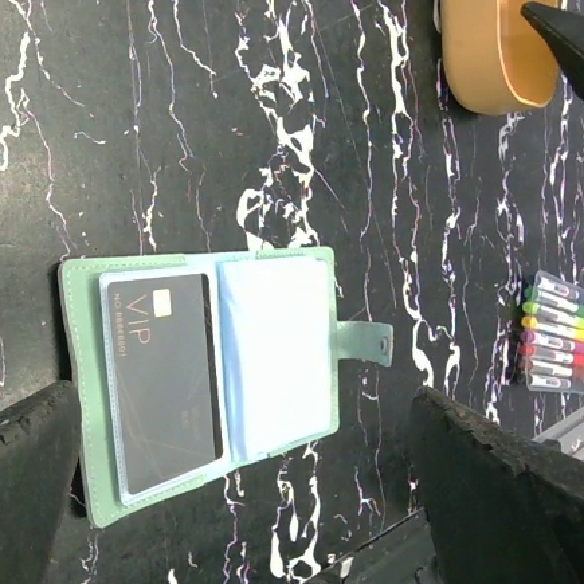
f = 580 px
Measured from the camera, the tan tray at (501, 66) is 0.364 m away.
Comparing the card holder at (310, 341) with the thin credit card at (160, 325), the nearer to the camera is the thin credit card.
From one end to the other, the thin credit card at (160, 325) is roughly 0.086 m.
